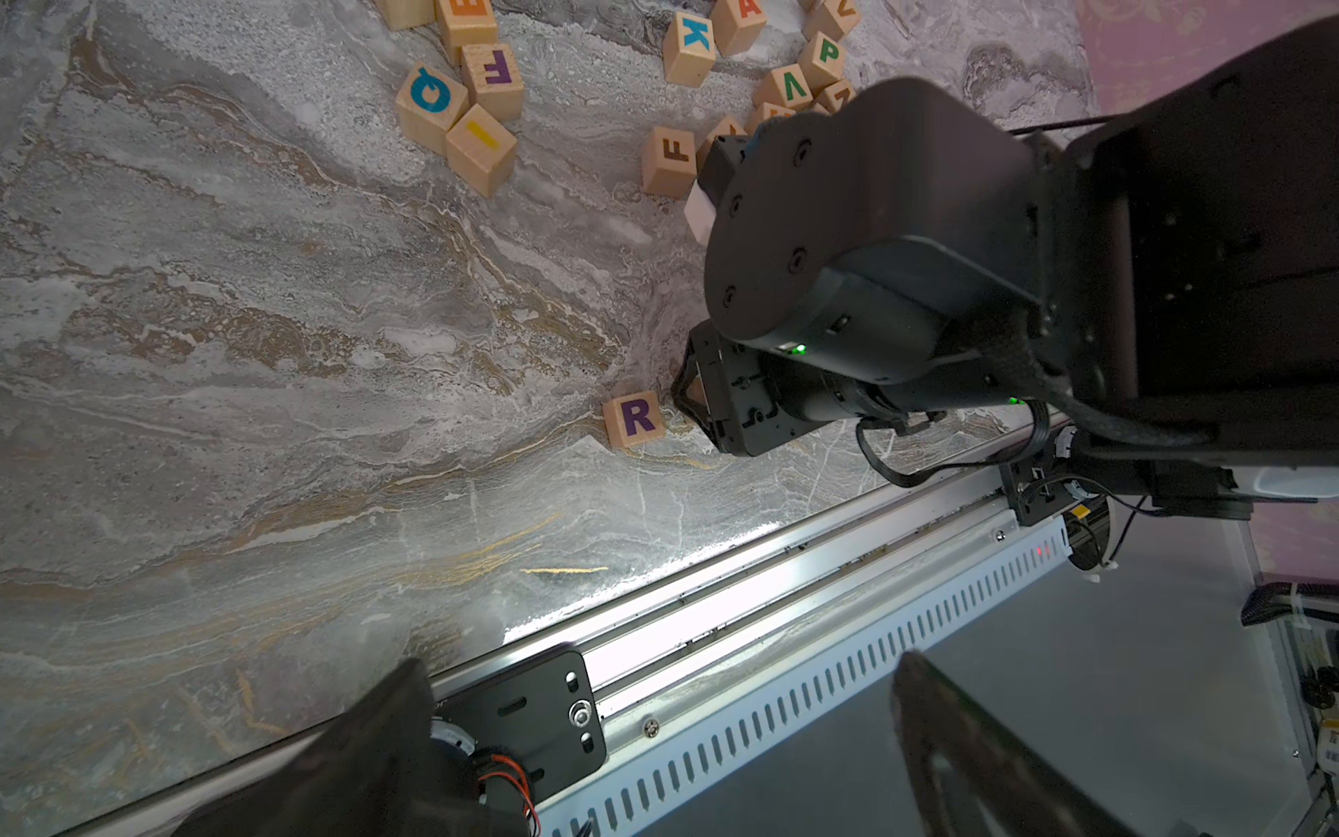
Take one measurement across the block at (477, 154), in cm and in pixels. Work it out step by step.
Real size ≈ 3.8 cm
Edges: (459, 175), (503, 126)
Size in the image = √((503 - 459)² + (175 - 126)²) = 66 px
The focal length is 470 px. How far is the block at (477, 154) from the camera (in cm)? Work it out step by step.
Distance from the camera = focal length · real size / size in the image = 470 · 3.8 / 66 = 27.1 cm
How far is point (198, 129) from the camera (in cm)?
25.2
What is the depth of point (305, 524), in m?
0.25
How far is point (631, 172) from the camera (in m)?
0.34
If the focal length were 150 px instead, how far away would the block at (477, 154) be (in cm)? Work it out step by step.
Distance from the camera = focal length · real size / size in the image = 150 · 3.8 / 66 = 8.6 cm
